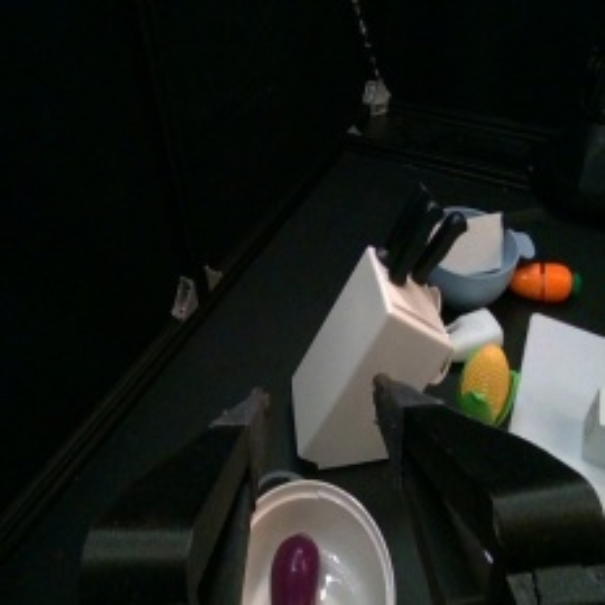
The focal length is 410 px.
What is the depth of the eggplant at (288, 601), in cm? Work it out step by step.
Physical span ≈ 3.0 cm
Opposite edges: (272, 601), (314, 601)
Apparent span = 314 - 272 = 42 px
Depth = focal length · physical span / apparent span = 410 · 3.0 / 42 = 29.3 cm
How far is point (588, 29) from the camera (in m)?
0.71
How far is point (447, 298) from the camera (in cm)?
49.0
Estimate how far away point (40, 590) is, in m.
0.33
